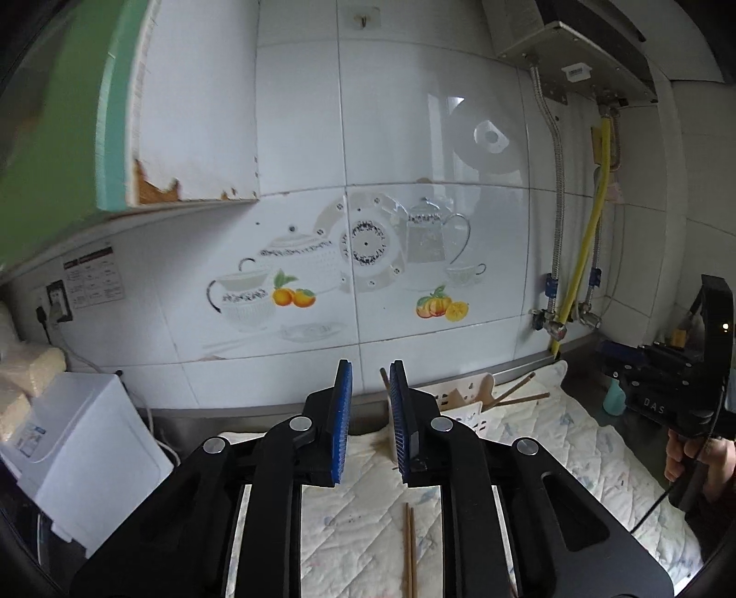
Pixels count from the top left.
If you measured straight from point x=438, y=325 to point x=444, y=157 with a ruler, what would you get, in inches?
approx 11.1 inches
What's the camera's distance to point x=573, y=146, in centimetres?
It's about 41.5 centimetres away.
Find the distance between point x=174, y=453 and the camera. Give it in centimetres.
It's about 43.7 centimetres away.
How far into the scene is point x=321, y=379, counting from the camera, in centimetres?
47.7 centimetres from the camera.
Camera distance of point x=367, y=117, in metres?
It's roughly 0.349 metres from the lens.
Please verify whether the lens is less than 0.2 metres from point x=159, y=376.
No.
